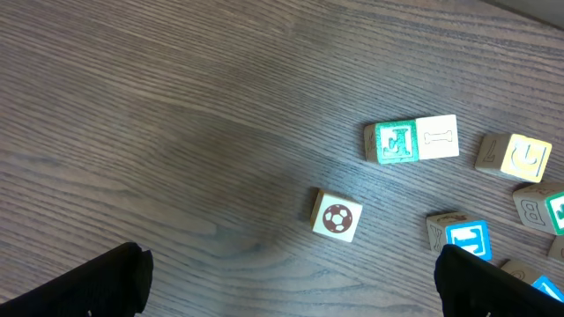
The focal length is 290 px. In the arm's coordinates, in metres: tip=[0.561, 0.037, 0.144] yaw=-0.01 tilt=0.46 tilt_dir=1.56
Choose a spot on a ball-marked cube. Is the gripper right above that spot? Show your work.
Ball-marked cube: pixel (336, 215)
Going straight down, the gripper lands at: (281, 199)
Gap right in the picture ≈ 0.040 m
Gap up in the picture ≈ -0.007 m
Picture right, in the arm's axes = (cos(yaw), sin(yaw)) = (cos(-0.01), sin(-0.01)) = (1.000, -0.010)
Picture up, in the arm's axes = (-sin(yaw), cos(yaw)) = (0.010, 1.000)
Move = gap right × picture right + gap up × picture up = 0.040 × (1.000, -0.010) + (-0.007) × (0.010, 1.000) = (0.040, -0.007) m
Goal = tip + move = (0.561, 0.037) + (0.040, -0.007) = (0.601, 0.030) m
Distance to move = √(0.040² + (-0.007)²) = 0.041 m
Lined up (within 0.02 m)? 0.041 ≥ 0.02, so no
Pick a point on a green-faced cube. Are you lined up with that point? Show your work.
Green-faced cube: pixel (539, 199)
Going straight down, the gripper lands at: (281, 199)
Gap right in the picture ≈ 0.194 m
Gap up in the picture ≈ 0.006 m
Picture right, in the arm's axes = (cos(yaw), sin(yaw)) = (cos(-0.01), sin(-0.01)) = (1.000, -0.010)
Picture up, in the arm's axes = (-sin(yaw), cos(yaw)) = (0.010, 1.000)
Move = gap right × picture right + gap up × picture up = 0.194 × (1.000, -0.010) + 0.006 × (0.010, 1.000) = (0.194, 0.004) m
Goal = tip + move = (0.561, 0.037) + (0.194, 0.004) = (0.755, 0.041) m
Distance to move = √(0.194² + 0.004²) = 0.194 m
Lined up (within 0.02 m)? 0.194 ≥ 0.02, so no
